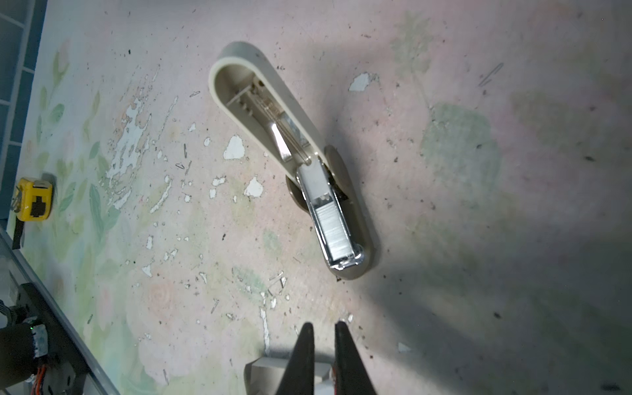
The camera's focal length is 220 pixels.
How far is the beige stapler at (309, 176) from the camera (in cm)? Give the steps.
Actual span ~ 10.6 cm
Edges: (223, 49), (369, 264)
Span in the image = sqrt((369 - 223)**2 + (264 - 49)**2) = 260 px
Depth = focal length * actual span / span in the image = 220 * 10.6 / 260 = 9.0 cm
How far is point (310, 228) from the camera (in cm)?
13.9
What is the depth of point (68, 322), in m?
0.270
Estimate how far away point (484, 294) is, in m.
0.101
